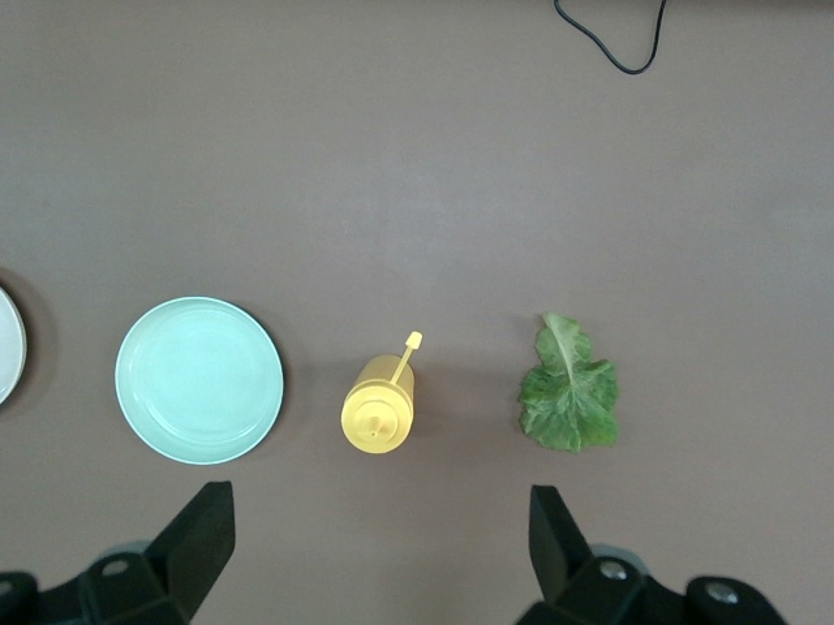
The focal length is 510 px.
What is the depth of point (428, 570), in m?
0.62
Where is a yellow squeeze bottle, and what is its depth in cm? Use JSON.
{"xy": [378, 410], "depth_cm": 42.9}
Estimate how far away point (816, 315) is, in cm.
58.2
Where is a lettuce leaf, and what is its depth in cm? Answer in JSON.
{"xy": [568, 393], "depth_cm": 57.3}
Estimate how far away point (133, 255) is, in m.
0.60
